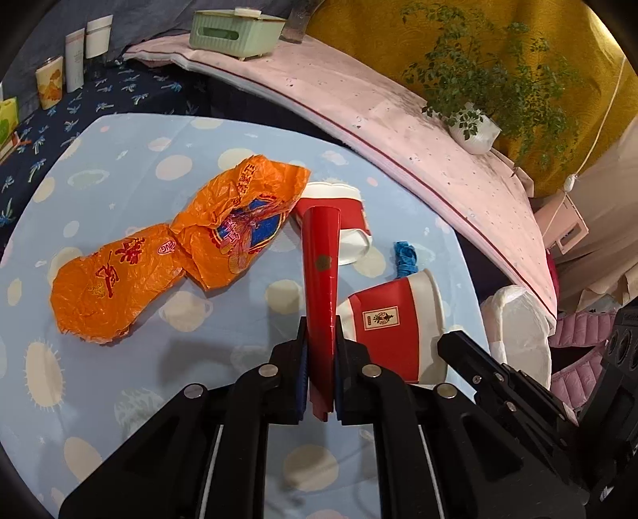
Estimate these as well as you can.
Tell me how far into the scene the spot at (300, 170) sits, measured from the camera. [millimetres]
The camera is 232 mm from the spot at (300, 170).
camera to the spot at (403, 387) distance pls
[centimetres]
It's about 6.6 cm away.
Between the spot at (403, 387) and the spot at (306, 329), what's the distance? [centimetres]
~5.0 cm
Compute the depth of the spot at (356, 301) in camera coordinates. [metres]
Maybe 0.182 m.
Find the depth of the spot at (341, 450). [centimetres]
Somewhere near 15.8 cm.
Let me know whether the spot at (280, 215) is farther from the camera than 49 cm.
No
